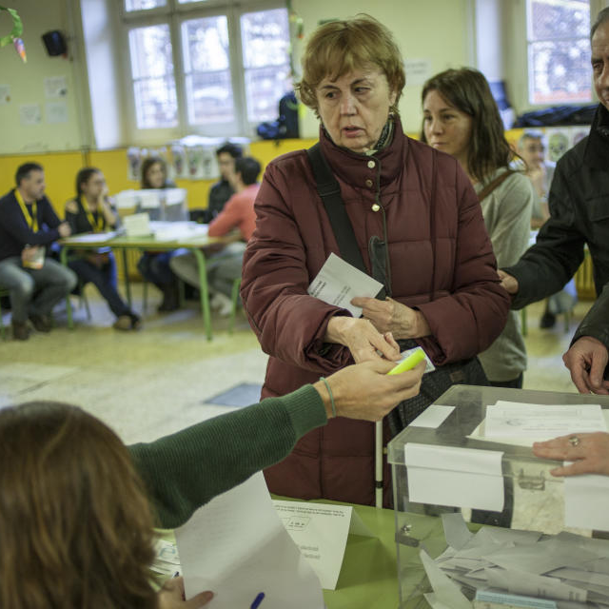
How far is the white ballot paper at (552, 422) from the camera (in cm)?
112.1
